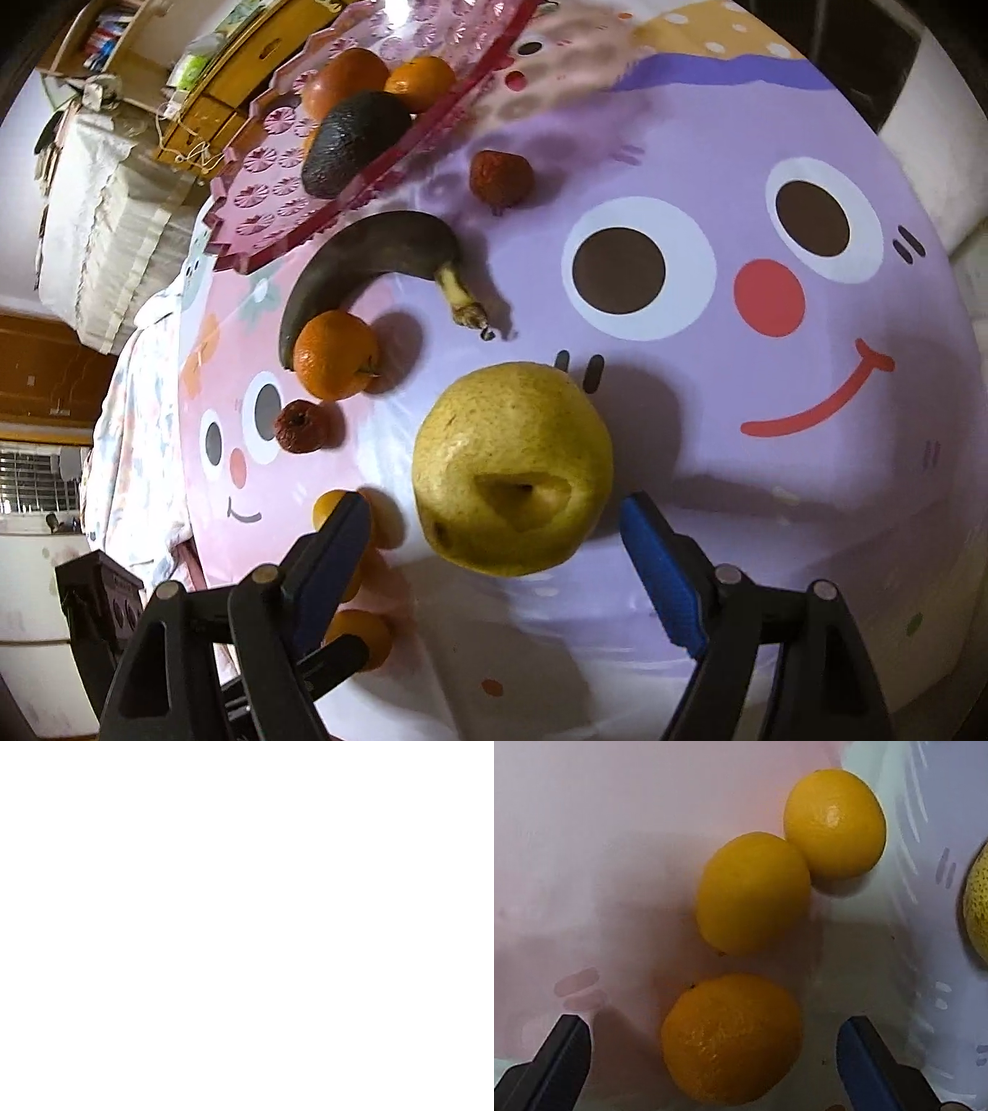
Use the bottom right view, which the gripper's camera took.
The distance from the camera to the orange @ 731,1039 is 0.110 m.
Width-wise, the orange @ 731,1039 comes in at 0.040 m.
